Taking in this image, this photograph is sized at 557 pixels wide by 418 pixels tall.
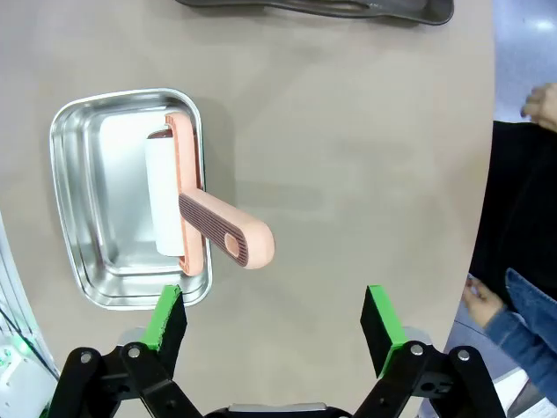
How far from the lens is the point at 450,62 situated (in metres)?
0.303

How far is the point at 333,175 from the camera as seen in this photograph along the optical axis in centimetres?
31.8

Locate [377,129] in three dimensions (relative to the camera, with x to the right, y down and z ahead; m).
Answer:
(0.102, -0.082, 0.312)

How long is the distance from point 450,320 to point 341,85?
0.383m

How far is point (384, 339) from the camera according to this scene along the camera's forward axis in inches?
4.18

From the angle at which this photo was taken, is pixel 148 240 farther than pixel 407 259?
No

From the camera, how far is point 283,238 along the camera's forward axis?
32.8cm

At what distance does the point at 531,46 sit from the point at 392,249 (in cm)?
174.1

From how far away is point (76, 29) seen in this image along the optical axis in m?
0.226

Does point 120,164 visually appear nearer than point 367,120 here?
Yes

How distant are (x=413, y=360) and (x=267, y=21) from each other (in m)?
0.286

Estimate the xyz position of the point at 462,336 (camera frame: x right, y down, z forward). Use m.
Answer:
(1.127, 0.777, 1.624)

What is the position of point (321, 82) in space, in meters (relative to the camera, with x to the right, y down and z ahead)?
(0.041, -0.121, 0.288)

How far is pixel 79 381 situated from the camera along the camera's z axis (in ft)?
0.239

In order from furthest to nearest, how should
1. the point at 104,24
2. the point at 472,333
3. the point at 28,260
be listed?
the point at 472,333
the point at 28,260
the point at 104,24

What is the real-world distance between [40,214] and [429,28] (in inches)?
18.29

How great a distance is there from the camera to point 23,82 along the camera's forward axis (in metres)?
0.226

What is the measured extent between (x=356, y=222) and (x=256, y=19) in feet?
0.754

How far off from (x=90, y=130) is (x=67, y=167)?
45 mm

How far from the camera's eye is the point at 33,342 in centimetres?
45.4

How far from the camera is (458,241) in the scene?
0.380m

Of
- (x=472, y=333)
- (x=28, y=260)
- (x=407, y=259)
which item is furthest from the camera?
(x=472, y=333)

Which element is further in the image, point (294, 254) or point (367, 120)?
point (294, 254)
